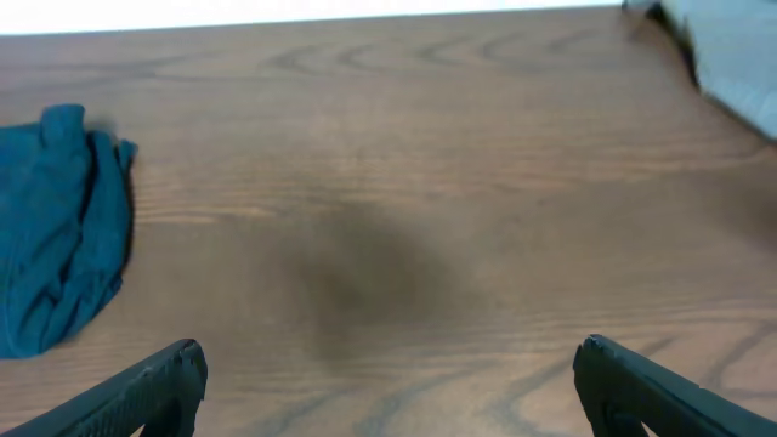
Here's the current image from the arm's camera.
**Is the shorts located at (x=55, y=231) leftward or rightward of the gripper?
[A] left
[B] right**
A

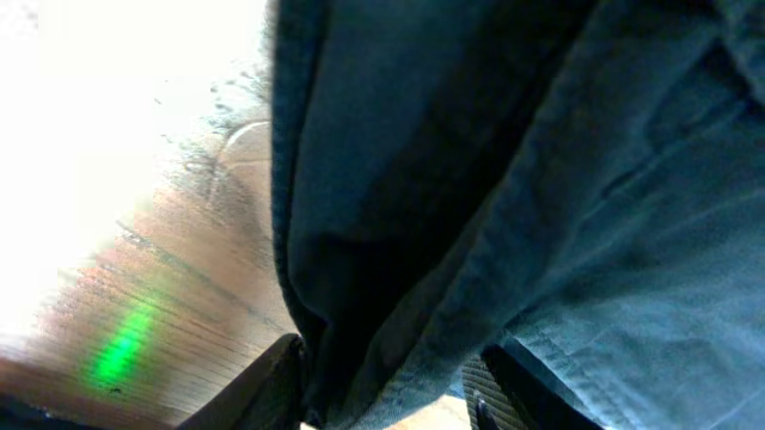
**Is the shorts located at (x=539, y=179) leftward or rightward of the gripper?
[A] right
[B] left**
A

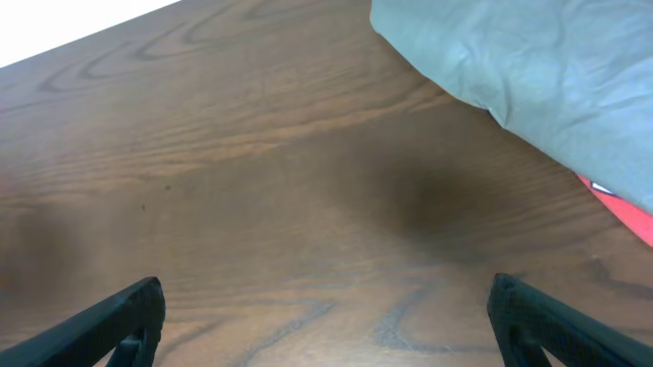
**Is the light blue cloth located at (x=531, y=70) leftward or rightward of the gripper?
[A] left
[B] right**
B

